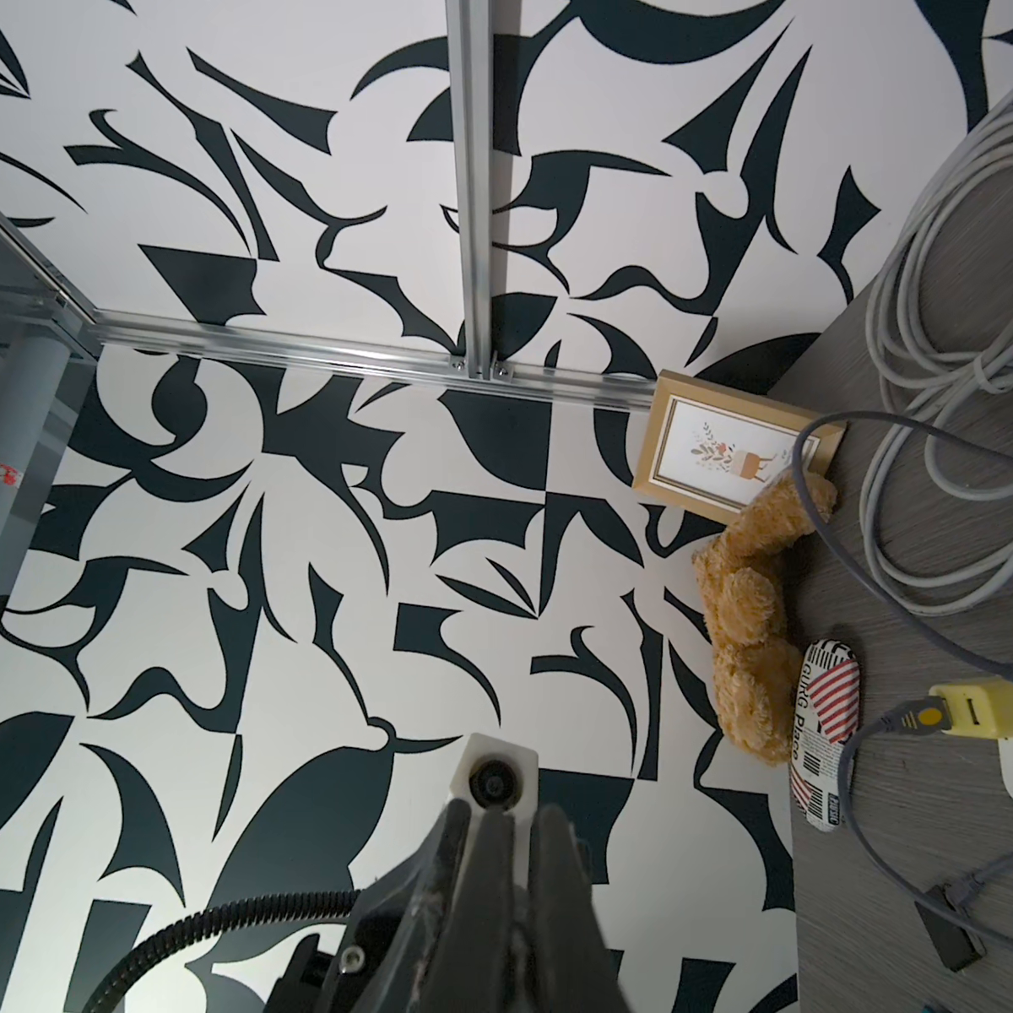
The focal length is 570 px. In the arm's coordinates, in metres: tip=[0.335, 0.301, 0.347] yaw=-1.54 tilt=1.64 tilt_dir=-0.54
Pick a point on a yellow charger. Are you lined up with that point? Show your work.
Yellow charger: pixel (992, 708)
Spot straight below the gripper: right of the picture
Offset right in the picture ~ 0.008 m (as if seen from straight overhead; perspective puts the point's pixel left of the landing spot)
Offset up in the picture ~ 0.205 m
Picture right, in the arm's axes = (cos(yaw), sin(yaw)) = (cos(-1.54), sin(-1.54)) = (0.031, -1.000)
Picture up, in the arm's axes = (-sin(yaw), cos(yaw)) = (1.000, 0.031)
Move = offset right * picture right + offset up * picture up = 0.008 * (0.031, -1.000) + 0.205 * (1.000, 0.031) = (0.205, -0.002) m
Target = tip + move = (0.335, 0.301) + (0.205, -0.002) = (0.540, 0.299) m
Length of the move = sqrt(0.205**2 + (-0.002)**2) = 0.205 m
Lined up (within 0.02 m)? 0.205 >= 0.02, so no
